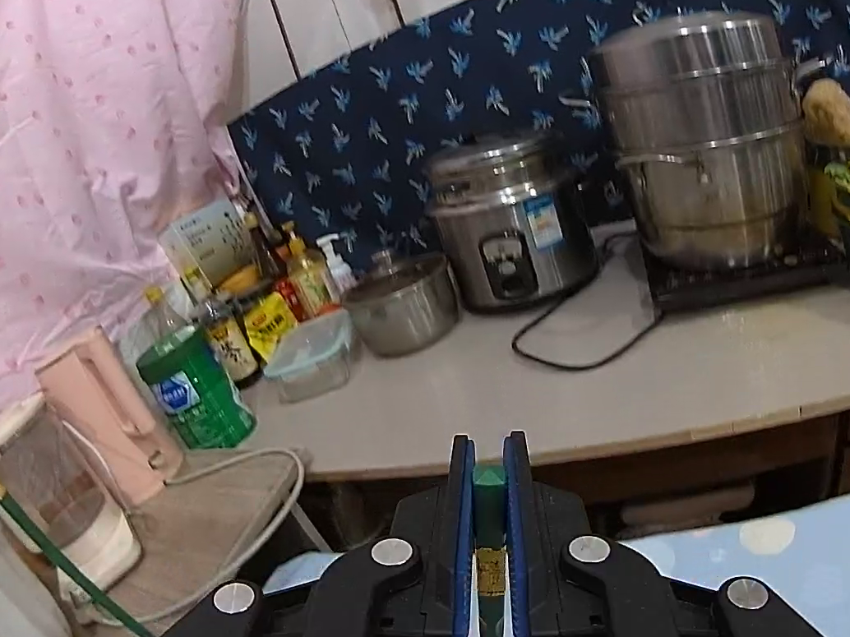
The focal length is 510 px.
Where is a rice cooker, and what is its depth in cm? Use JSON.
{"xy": [511, 218], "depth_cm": 72.2}
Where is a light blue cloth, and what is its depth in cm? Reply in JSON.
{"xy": [815, 596], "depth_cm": 27.9}
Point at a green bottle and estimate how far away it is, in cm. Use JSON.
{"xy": [196, 385], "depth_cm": 64.3}
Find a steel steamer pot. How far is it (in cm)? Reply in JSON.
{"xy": [699, 145], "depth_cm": 52.5}
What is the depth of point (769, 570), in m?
0.319
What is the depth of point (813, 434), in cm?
55.1
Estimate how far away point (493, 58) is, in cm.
85.7
